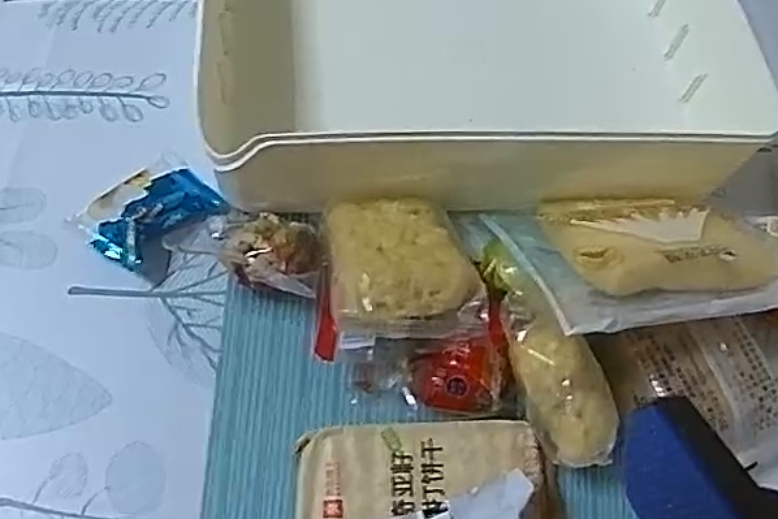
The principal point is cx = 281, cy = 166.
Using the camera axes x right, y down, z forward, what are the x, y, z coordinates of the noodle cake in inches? (2.0, 1.6, 13.7)
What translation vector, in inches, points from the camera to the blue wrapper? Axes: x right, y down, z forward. (-2.8, 0.9, 16.5)
